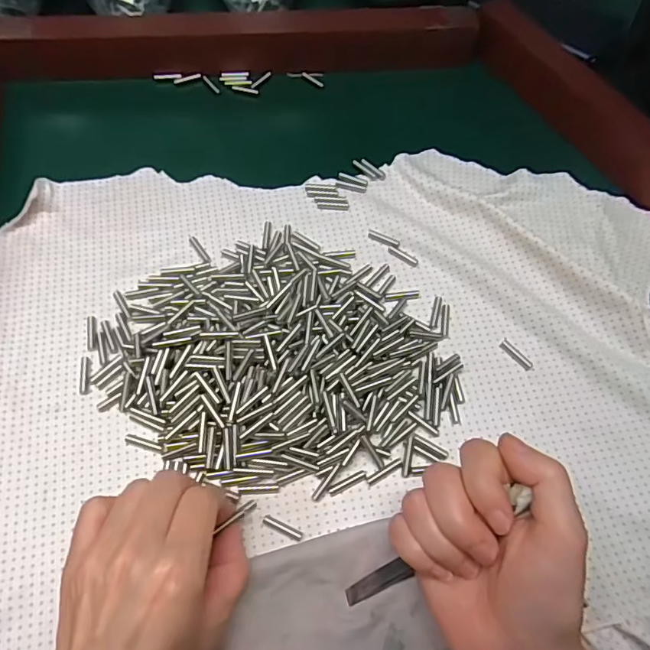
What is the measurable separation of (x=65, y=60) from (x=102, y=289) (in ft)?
0.71

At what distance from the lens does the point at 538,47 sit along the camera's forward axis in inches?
14.93

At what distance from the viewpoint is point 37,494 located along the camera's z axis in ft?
0.89

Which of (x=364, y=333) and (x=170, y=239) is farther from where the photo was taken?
(x=170, y=239)

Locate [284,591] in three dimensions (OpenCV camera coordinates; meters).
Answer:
(-0.021, 0.137, 0.249)

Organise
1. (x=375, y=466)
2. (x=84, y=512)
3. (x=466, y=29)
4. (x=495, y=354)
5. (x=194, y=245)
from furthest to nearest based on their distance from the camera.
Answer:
(x=466, y=29) > (x=194, y=245) > (x=495, y=354) > (x=375, y=466) > (x=84, y=512)

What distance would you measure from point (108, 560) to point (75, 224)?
245 mm

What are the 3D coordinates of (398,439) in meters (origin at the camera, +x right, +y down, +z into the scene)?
(0.043, 0.067, 0.285)

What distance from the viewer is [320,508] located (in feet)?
0.89

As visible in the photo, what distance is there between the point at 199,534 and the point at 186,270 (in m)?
0.18

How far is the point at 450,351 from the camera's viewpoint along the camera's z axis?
12.18 inches

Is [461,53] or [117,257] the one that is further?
[461,53]

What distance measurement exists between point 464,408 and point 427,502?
8.5 cm

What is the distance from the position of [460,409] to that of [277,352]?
0.12 metres

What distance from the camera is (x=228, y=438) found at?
0.27 m

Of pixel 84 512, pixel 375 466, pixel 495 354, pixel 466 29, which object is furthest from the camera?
pixel 466 29

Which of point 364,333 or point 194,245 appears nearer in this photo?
point 364,333

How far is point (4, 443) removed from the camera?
0.924ft

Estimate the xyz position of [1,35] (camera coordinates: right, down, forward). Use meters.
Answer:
(-0.249, -0.223, 0.373)

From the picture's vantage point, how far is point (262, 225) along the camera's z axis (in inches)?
13.71

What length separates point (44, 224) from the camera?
34.7 cm

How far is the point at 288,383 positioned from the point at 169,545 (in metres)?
0.11

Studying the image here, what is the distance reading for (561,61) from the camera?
0.37 m
